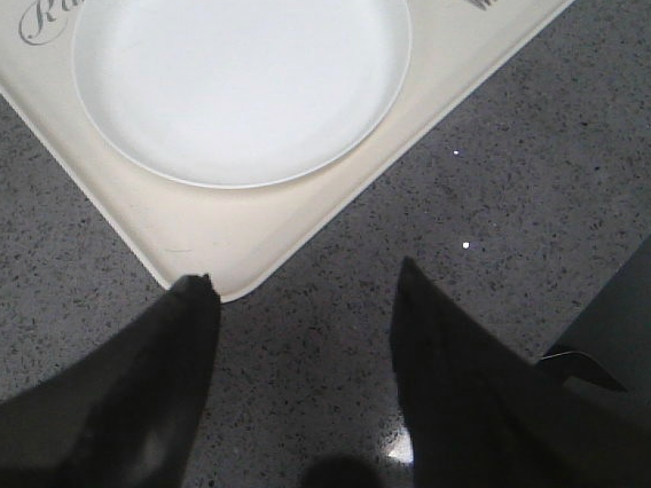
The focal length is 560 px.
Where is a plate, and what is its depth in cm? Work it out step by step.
Location: (237, 63)
Edges: (72, 63), (408, 63)
Size in pixels = 408 − 72 = 336 px
Physical size ≈ 18.0 cm
Depth = focal length × physical size / size in pixels = 560 × 18.0 / 336 = 30.0 cm
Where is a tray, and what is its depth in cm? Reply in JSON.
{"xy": [10, 9], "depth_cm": 34.6}
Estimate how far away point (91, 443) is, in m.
0.07
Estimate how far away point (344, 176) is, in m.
0.29
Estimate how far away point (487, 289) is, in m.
0.27
